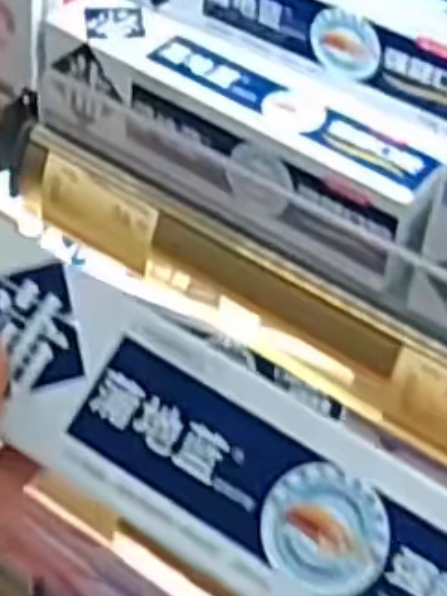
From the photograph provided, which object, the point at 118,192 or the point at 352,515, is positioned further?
the point at 118,192

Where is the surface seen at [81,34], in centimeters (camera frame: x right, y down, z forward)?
(-6.4, -11.9, 47.4)

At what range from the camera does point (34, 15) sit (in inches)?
18.99

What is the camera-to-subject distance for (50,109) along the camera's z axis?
0.50 meters

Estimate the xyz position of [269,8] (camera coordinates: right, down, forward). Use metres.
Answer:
(0.020, -0.124, 0.448)

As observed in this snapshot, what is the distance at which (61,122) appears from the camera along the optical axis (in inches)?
19.73

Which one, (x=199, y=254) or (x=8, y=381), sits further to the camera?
(x=199, y=254)

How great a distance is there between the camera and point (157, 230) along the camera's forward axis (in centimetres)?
48.8

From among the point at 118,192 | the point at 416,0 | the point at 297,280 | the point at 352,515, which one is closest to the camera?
the point at 352,515

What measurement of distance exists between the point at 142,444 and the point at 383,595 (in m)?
0.07

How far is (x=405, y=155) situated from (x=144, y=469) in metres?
0.20

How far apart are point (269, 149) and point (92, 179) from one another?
0.10 metres

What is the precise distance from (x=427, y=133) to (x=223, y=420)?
192 mm

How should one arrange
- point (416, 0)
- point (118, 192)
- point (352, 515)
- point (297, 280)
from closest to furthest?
point (352, 515) → point (416, 0) → point (297, 280) → point (118, 192)

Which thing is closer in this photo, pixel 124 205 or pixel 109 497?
pixel 109 497

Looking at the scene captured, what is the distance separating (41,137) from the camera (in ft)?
1.67

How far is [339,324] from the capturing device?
45.4 cm

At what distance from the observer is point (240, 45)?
46.6 centimetres

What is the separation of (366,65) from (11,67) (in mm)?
177

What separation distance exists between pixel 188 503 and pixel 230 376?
34 mm

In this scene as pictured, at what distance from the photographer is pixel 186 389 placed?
0.29 m

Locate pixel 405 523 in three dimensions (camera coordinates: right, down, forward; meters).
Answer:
(0.046, 0.056, 0.281)

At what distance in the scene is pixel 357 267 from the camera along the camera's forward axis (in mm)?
440
